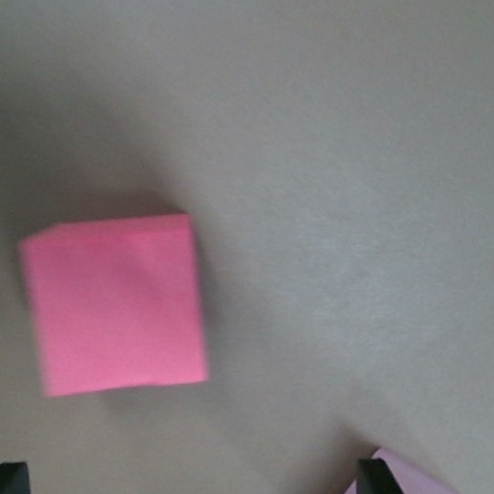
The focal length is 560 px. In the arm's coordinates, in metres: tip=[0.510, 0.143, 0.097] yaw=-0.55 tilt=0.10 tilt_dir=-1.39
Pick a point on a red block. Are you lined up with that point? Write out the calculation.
Red block: at (116, 305)
Spot straight below the gripper: (192, 349)
Error right in the image ≈ -0.026 m
Error up in the image ≈ 0.039 m
Image right, in the arm's axes = (cos(yaw), sin(yaw)) = (cos(-0.55), sin(-0.55)) = (0.853, -0.523)
Image up, in the arm's axes = (-sin(yaw), cos(yaw)) = (0.523, 0.853)
Move = error right × image right + error up × image up = -0.026 × (0.853, -0.523) + 0.039 × (0.523, 0.853) = (-0.002, 0.047) m
Target = tip + move = (0.510, 0.143) + (-0.002, 0.047) = (0.508, 0.190) m
Length of the move = √((-0.002)² + 0.047²) = 0.047 m
Lined up (within 0.02 m)? 0.047 ≥ 0.02, so no
